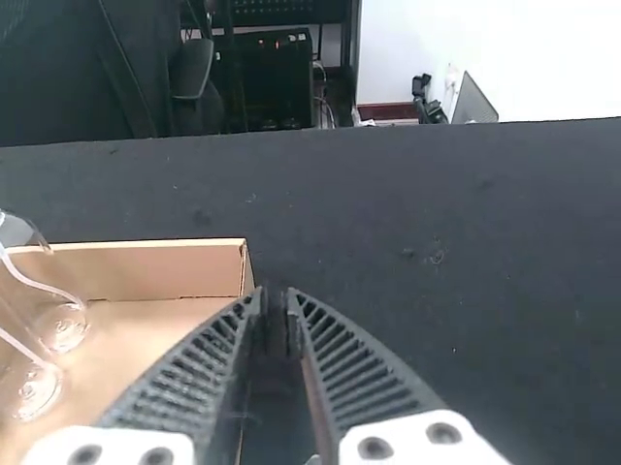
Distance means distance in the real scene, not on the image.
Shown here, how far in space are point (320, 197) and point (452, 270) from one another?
112 mm

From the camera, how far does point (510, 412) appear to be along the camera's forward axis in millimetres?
227

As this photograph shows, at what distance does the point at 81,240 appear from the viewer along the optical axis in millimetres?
327

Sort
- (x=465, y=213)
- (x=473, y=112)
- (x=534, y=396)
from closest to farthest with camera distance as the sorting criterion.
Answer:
(x=534, y=396)
(x=465, y=213)
(x=473, y=112)

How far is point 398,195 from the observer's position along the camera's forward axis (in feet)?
1.11

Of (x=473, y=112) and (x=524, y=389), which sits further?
(x=473, y=112)

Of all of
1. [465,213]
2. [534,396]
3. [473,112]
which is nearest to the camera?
[534,396]

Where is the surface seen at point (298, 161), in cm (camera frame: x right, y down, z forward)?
(-0.5, -5.7, 37.3)

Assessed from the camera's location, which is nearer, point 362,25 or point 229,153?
point 229,153

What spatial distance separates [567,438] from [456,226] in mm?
144

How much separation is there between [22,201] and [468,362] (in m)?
0.35

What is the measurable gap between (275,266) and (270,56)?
1.14 metres

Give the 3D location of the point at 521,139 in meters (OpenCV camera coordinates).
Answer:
(0.184, -0.076, 0.374)

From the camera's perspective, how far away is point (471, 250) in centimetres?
29.8

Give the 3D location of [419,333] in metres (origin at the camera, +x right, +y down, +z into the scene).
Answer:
(0.068, 0.062, 0.259)

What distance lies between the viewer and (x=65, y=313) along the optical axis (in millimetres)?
279

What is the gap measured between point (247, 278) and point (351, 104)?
4.667 ft

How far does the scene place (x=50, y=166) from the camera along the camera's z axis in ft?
1.28

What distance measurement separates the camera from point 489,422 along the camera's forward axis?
22.4cm

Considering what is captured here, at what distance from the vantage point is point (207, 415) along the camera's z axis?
3.37 inches

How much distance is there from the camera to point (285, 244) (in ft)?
1.02

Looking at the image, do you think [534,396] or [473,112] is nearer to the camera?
[534,396]

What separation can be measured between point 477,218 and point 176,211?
22.4cm
